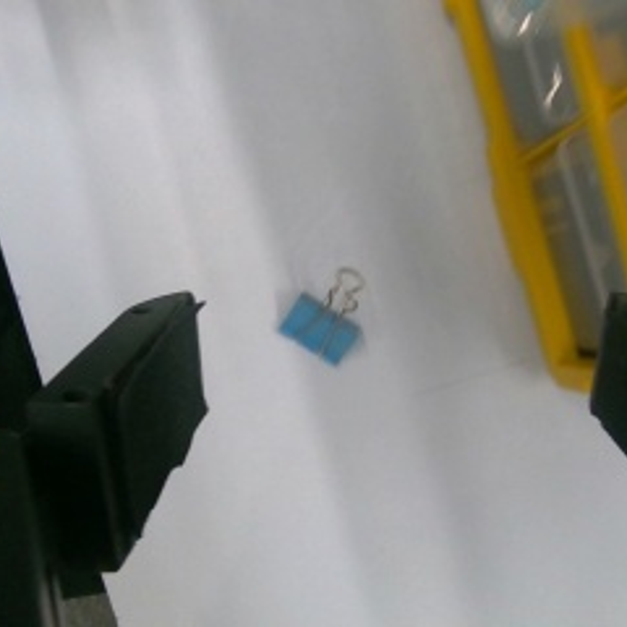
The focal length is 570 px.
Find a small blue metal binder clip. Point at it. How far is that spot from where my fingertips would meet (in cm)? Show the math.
Where the fingertips would meet: at (396, 346), depth ≈ 11.2 cm
Small blue metal binder clip: at (317, 325), depth ≈ 34.6 cm
Ahead = object depth − fingertip depth = 34.6 − 11.2 = 23.4 cm
Right of the fingertips ≈ -3.0 cm
Down from the fingertips ≈ 0.1 cm
Straight-line distance = √(ahead² + right² + down²) = √(23.4² + (-3.0)² + 0.1²) = 23.6 cm
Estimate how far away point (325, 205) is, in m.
0.35
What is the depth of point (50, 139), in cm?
33.3
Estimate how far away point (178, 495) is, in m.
0.34
